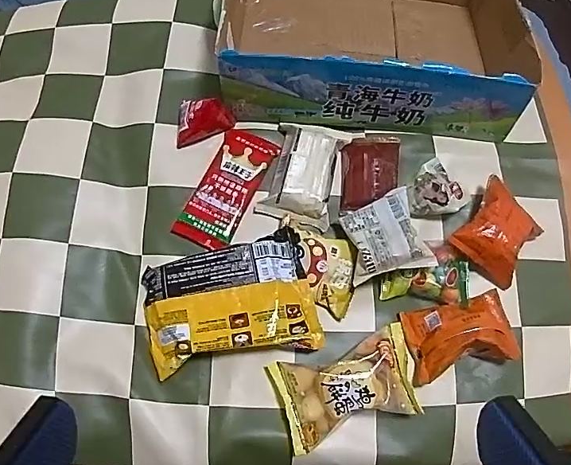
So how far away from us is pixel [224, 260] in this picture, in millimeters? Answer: 386 millimeters
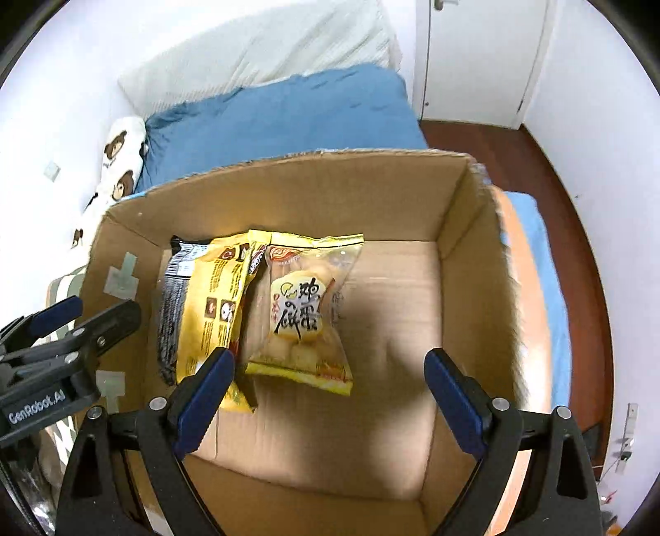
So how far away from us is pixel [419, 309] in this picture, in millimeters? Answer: 183 millimeters
